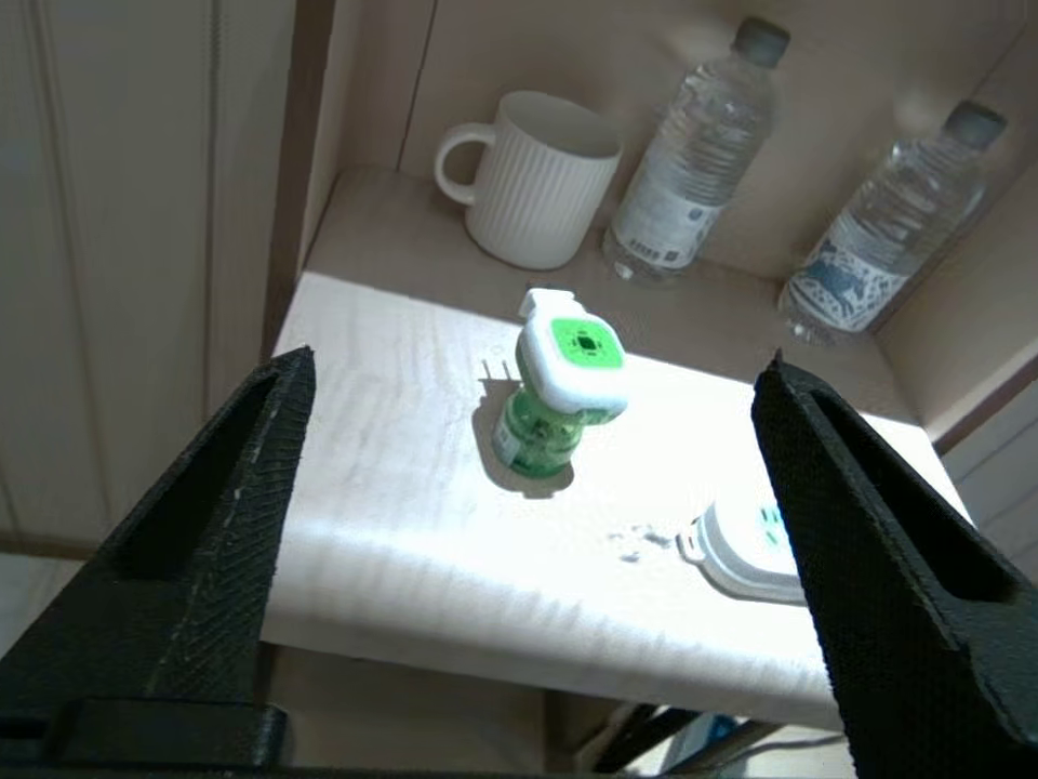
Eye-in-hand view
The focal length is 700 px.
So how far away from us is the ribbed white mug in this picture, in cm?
Approximately 46.3 cm.

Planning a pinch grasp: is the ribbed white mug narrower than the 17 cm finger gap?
Yes.

